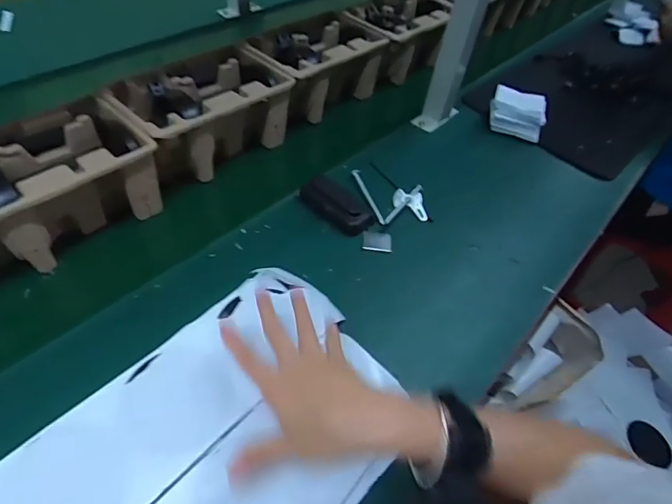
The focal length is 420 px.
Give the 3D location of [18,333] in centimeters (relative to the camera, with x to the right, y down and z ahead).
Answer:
(-35.7, 9.2, 47.1)

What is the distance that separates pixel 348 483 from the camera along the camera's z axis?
1.130ft

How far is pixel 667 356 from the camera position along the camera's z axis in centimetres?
92.6

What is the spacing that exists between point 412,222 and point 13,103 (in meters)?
0.80

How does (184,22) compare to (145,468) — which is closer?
(145,468)

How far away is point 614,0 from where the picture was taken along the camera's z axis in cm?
122.7

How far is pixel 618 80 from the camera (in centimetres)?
86.3

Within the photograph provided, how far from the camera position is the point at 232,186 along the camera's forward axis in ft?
2.16

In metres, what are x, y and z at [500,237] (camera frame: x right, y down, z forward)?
(0.225, -0.020, 0.572)

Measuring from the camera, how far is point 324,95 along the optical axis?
69.4 cm

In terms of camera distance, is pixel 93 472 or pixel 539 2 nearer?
pixel 93 472

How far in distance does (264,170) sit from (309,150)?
4.28 inches

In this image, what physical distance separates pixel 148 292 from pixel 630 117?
0.85m

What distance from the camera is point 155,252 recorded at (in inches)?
23.88

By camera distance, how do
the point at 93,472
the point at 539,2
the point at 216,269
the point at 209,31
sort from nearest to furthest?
the point at 93,472
the point at 216,269
the point at 209,31
the point at 539,2

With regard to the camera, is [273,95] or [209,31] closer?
[273,95]

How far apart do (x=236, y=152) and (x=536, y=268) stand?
1.512ft

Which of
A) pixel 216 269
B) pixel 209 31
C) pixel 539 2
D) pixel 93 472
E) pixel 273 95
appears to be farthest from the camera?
pixel 539 2

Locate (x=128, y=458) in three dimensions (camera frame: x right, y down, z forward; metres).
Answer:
(-0.168, 0.167, 0.339)

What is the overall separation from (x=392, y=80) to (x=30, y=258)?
66.2cm

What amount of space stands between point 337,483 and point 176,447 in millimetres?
138

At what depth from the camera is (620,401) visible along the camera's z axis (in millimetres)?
1070

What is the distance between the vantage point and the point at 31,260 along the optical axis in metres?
0.45
